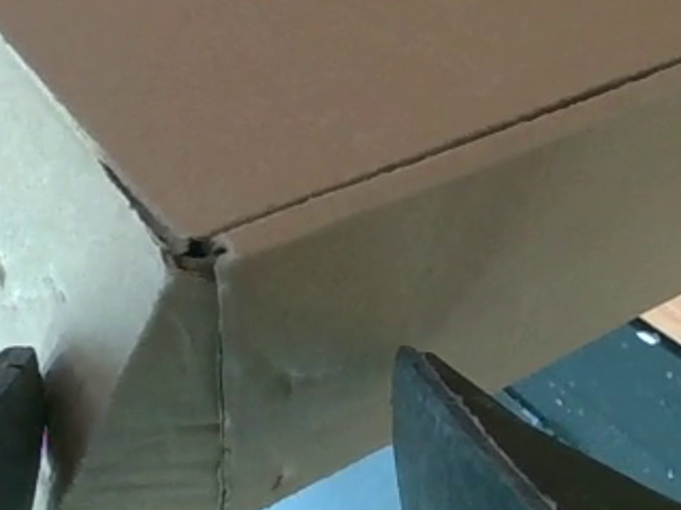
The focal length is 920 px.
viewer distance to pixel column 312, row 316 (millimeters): 131
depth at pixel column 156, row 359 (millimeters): 121
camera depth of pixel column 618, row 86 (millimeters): 155
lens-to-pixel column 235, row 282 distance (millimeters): 116
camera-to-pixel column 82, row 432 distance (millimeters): 129
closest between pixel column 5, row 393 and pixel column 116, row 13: pixel column 5, row 393
